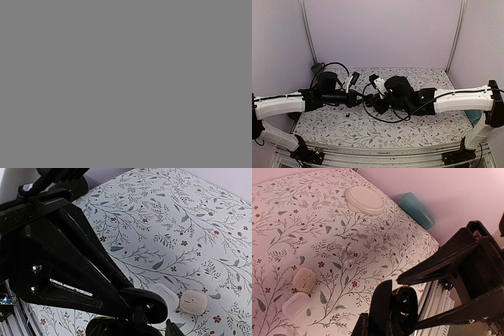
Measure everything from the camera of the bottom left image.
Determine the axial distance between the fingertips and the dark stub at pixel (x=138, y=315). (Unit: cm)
0.6cm.
